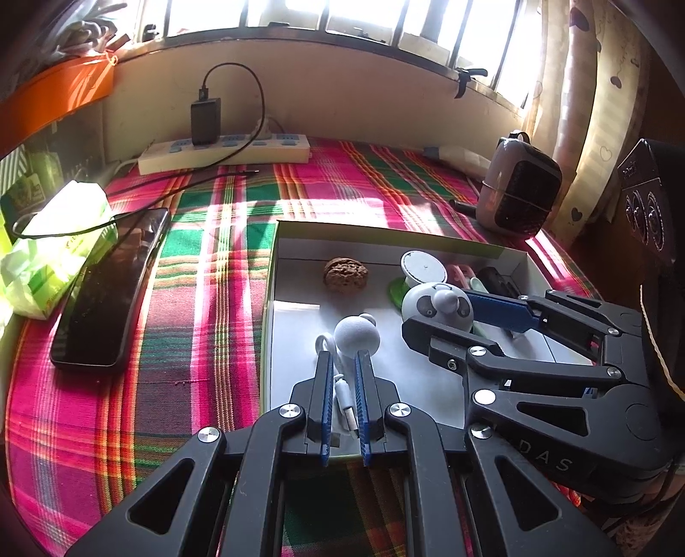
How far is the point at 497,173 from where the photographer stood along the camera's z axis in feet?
0.847

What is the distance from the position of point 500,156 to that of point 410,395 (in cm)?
28.9

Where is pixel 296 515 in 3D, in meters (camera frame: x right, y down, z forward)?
(-0.021, 0.105, 0.089)

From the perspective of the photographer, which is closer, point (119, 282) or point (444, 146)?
point (119, 282)

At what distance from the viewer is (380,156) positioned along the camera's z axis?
432 mm

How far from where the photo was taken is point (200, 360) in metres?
0.132

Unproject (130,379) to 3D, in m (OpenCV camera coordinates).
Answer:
(-0.124, 0.052, 0.111)

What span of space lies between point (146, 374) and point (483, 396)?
0.166 metres

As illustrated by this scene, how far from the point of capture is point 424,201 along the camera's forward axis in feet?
1.045

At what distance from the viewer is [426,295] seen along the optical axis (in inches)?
5.58

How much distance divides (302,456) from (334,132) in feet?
1.679

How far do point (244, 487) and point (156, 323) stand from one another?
0.138m

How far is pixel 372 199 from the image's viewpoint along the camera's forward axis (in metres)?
0.291

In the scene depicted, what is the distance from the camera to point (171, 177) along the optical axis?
0.269m

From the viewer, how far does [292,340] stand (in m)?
0.152

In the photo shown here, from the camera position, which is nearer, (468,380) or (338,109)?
(468,380)

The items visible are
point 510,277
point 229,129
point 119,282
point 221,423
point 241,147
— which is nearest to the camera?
point 221,423
